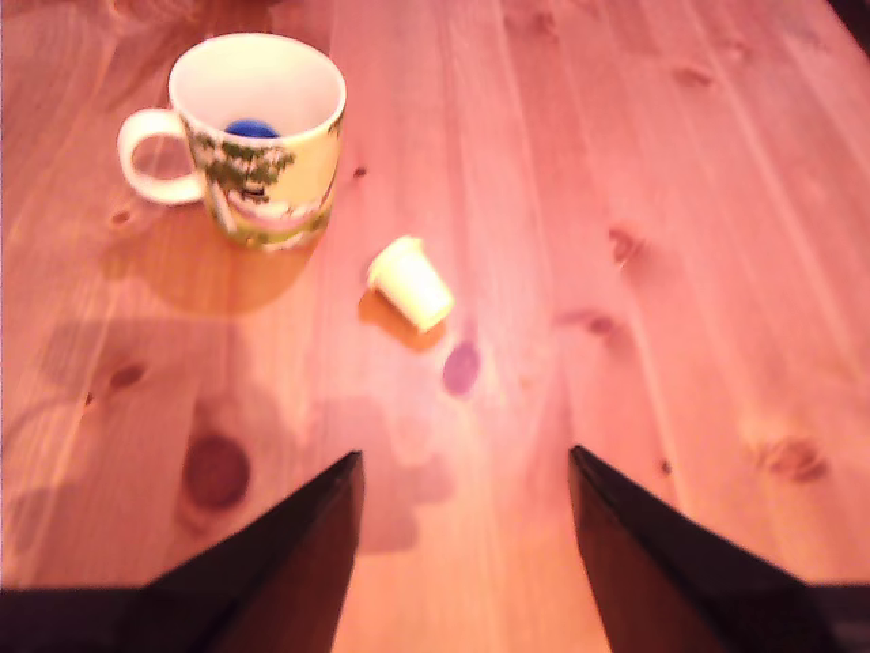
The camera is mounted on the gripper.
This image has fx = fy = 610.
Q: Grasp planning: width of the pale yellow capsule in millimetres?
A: 30 mm
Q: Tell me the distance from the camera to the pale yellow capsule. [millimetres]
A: 321 mm
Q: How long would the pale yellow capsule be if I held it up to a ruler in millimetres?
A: 48 mm
